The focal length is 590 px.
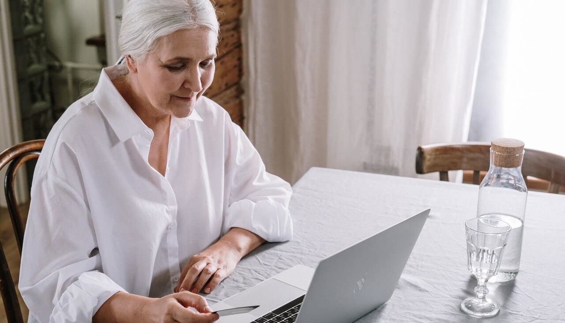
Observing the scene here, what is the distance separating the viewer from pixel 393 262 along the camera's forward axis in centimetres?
106

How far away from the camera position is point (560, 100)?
2449 mm

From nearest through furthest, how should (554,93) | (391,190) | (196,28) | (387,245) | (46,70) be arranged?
(387,245) < (196,28) < (391,190) < (554,93) < (46,70)

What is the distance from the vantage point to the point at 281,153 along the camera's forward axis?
9.90ft

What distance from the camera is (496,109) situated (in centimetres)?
258

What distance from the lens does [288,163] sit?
300cm

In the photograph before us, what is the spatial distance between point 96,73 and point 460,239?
263 cm

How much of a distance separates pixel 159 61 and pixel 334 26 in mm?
1609

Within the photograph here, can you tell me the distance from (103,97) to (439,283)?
792mm

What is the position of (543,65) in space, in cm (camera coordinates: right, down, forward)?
(107, -40, 244)

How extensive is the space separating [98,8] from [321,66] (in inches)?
54.7

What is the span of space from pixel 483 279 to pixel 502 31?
1671mm

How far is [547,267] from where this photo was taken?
4.13 feet

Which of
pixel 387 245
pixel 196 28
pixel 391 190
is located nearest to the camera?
pixel 387 245

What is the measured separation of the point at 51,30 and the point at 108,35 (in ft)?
2.70

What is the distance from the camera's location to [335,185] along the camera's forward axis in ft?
5.69

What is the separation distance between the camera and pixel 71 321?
103 centimetres

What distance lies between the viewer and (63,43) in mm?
3451

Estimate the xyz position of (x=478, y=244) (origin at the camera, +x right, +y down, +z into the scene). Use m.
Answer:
(0.36, 0.15, 1.08)

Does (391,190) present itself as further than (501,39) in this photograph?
No

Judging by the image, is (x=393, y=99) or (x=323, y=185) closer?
(x=323, y=185)

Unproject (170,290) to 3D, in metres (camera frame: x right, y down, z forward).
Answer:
(-0.25, 0.29, 1.32)
